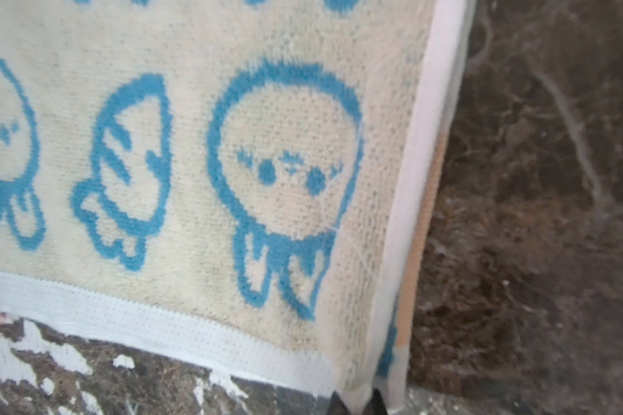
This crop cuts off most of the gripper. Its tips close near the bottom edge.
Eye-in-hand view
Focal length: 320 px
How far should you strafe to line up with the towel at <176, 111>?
5.0 cm left

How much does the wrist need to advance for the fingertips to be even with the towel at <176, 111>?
Approximately 3.5 cm

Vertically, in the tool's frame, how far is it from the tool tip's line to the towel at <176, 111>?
7.3 cm up

